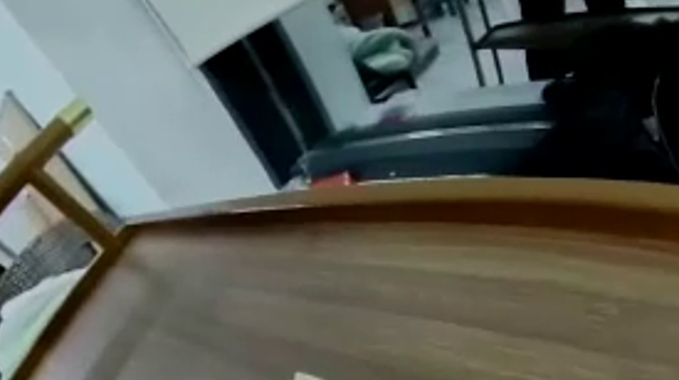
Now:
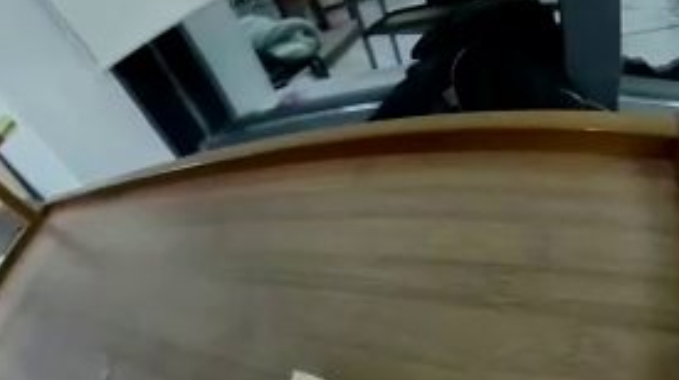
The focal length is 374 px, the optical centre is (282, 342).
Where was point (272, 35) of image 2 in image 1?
[367, 45]
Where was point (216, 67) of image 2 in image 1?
[313, 73]
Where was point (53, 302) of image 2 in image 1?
out of view
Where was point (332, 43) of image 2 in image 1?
[421, 57]
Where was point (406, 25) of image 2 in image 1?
[510, 41]
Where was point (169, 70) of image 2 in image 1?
[263, 71]
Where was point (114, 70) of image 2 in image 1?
[204, 67]
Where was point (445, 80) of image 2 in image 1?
[645, 105]
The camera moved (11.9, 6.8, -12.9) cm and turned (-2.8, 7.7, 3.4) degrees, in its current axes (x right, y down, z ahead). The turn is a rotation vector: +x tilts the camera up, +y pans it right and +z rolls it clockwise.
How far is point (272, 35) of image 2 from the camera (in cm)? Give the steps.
Match in image 1: (367, 45)
Lens distortion: too large to triangulate
Depth ≈ 116.4 cm
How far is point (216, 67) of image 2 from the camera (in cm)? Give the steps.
Match in image 1: (313, 73)
Lens distortion: too large to triangulate
Depth ≈ 92.4 cm
